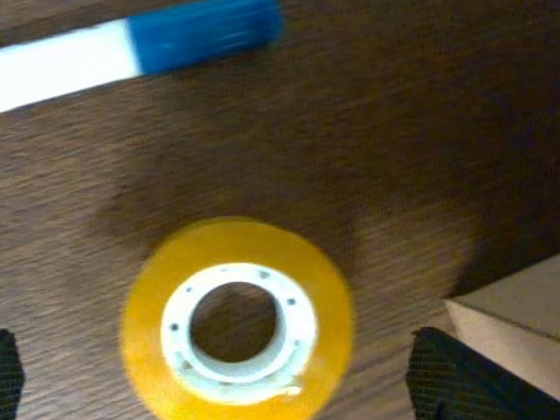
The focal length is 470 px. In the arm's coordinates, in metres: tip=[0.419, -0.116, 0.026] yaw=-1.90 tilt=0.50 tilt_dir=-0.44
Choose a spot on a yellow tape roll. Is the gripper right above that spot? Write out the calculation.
Yellow tape roll: pixel (234, 403)
Spot straight below the gripper: (208, 310)
Gap right in the image: about 0.006 m
Gap up in the image: about -0.018 m
Image right, in the arm's axes = (cos(yaw), sin(yaw)) = (cos(-1.90), sin(-1.90)) = (-0.323, -0.946)
Image up, in the arm's axes = (-sin(yaw), cos(yaw)) = (0.946, -0.323)
Move = gap right * image right + gap up * image up = 0.006 * (-0.323, -0.946) + (-0.018) * (0.946, -0.323) = (-0.019, 0.000) m
New position = tip + move = (0.419, -0.116) + (-0.019, 0.000) = (0.400, -0.116) m
Distance to move = sqrt((-0.019)^2 + 0.000^2) = 0.019 m
Lined up (within 0.02 m)? 0.019 < 0.02, so yes
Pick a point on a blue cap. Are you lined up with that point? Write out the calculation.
Blue cap: pixel (185, 34)
Spot straight below the gripper: (208, 310)
Gap right in the image: about -0.007 m
Gap up in the image: about 0.074 m
Image right, in the arm's axes = (cos(yaw), sin(yaw)) = (cos(-1.90), sin(-1.90)) = (-0.323, -0.946)
Image up, in the arm's axes = (-sin(yaw), cos(yaw)) = (0.946, -0.323)
Move = gap right * image right + gap up * image up = -0.007 * (-0.323, -0.946) + 0.074 * (0.946, -0.323) = (0.072, -0.017) m
New position = tip + move = (0.419, -0.116) + (0.072, -0.017) = (0.491, -0.133) m
Distance to move = sqrt(0.072^2 + (-0.017)^2) = 0.074 m
Lined up (within 0.02 m)? 0.074 >= 0.02, so no
